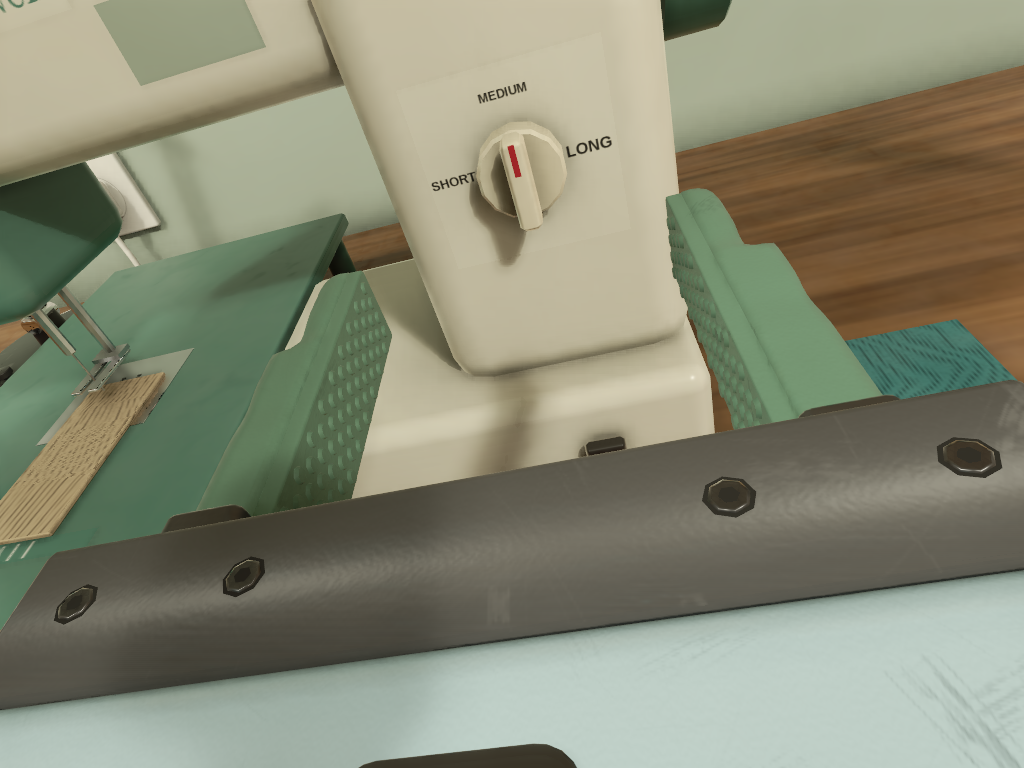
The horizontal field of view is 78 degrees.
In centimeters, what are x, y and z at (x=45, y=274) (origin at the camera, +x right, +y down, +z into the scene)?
(-22.0, -5.2, 29.7)

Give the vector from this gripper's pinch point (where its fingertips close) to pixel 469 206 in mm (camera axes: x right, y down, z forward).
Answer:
(-18, -41, 90)

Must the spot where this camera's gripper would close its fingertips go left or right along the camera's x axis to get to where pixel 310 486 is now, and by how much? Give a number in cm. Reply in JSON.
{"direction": "left", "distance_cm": 3.5}

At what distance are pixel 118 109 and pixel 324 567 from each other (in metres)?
0.243

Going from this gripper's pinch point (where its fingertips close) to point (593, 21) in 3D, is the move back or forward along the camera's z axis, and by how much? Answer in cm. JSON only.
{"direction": "forward", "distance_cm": 5.1}

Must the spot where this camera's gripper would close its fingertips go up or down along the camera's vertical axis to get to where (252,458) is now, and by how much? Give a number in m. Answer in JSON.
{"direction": "down", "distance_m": 0.039}

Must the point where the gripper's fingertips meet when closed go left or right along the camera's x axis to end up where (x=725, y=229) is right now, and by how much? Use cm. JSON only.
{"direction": "right", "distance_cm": 3.9}

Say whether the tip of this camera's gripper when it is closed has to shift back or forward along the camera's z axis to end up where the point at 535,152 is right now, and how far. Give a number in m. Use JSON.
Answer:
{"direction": "forward", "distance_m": 0.066}

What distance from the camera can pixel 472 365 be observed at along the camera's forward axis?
0.958ft

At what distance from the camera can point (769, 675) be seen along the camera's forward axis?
0.046 metres

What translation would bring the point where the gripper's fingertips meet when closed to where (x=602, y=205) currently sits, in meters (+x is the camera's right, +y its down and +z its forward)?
(0.033, -0.041, 0.090)

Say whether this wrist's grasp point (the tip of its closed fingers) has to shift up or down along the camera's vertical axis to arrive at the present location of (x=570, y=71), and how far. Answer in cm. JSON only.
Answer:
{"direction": "up", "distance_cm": 7.7}

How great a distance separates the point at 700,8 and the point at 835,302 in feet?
0.740

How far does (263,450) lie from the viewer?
0.103m

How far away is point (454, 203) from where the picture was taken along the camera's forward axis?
0.240 metres

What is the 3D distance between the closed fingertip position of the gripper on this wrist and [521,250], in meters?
0.105

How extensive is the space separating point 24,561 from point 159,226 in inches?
20.30

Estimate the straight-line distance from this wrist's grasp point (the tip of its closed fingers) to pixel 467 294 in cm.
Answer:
11.7

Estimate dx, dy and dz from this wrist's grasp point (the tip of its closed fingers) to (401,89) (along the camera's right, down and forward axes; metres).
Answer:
(-0.039, -0.073, 0.064)

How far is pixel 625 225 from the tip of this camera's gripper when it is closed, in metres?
0.110
